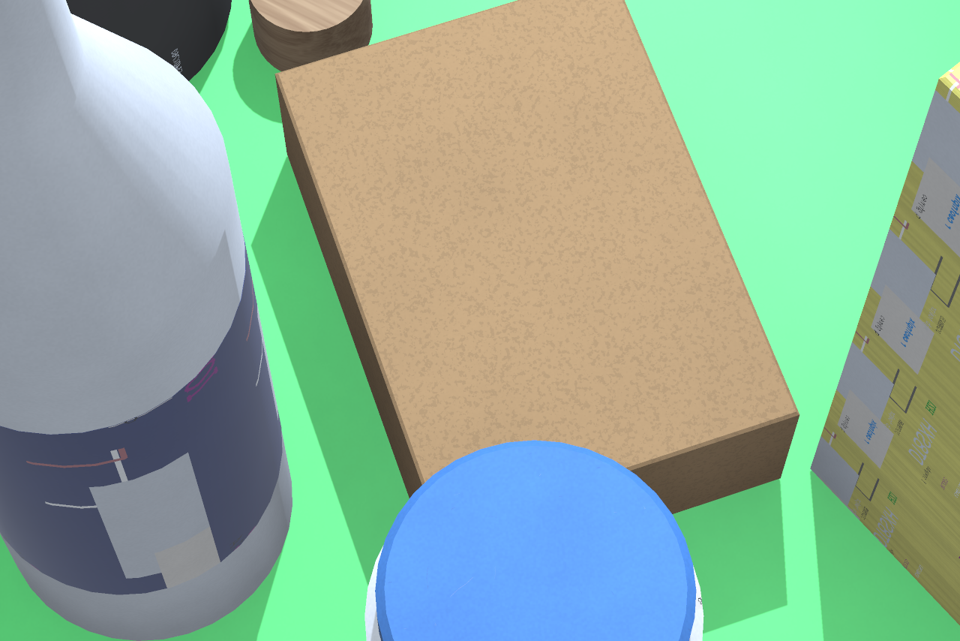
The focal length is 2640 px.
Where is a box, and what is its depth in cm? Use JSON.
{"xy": [534, 251], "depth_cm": 67.3}
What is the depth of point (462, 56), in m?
0.695
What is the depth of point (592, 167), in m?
0.682
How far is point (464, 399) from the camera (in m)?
0.657
